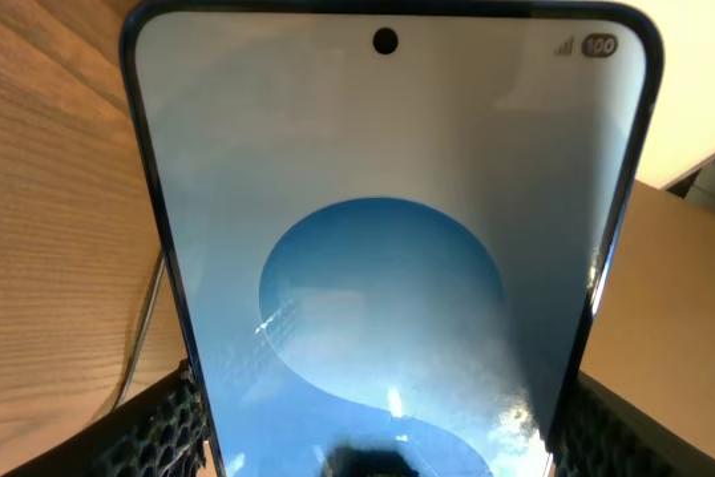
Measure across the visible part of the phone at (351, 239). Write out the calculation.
True span ≈ 7.7 cm
Edges: (161, 239), (613, 239)
Span in pixels = 613 − 161 = 452 px
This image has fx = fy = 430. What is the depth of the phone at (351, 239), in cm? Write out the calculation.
Depth = focal length × true span ÷ span in pixels = 430 × 7.7 ÷ 452 = 7.3 cm
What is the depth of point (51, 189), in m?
0.199
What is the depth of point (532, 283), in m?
0.075
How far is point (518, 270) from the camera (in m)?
0.074
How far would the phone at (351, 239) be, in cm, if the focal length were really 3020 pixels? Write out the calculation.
Depth = focal length × true span ÷ span in pixels = 3020 × 7.7 ÷ 452 = 51.4 cm
